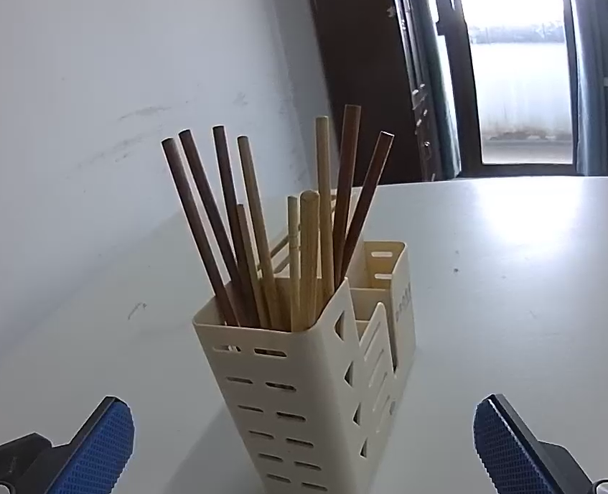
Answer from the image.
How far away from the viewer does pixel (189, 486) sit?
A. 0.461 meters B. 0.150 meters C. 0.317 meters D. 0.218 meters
C
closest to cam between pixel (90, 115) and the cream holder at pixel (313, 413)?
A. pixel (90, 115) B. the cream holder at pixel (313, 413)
B
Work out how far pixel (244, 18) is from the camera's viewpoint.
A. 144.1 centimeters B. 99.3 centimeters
A
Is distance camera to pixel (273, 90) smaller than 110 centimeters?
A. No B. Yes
A
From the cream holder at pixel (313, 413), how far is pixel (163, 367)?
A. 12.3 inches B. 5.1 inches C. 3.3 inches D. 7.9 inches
A
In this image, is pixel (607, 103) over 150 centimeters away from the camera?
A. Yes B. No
A
